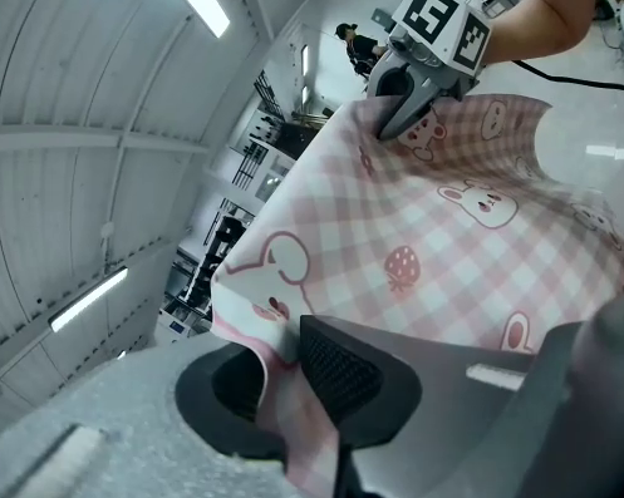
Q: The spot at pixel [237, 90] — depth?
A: About 202.6 centimetres.
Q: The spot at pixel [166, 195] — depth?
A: About 228.8 centimetres.
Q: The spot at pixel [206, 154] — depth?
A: About 239.2 centimetres.
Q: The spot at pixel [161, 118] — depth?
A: About 132.0 centimetres.
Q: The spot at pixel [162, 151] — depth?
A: About 167.1 centimetres.
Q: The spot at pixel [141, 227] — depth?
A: About 208.6 centimetres.
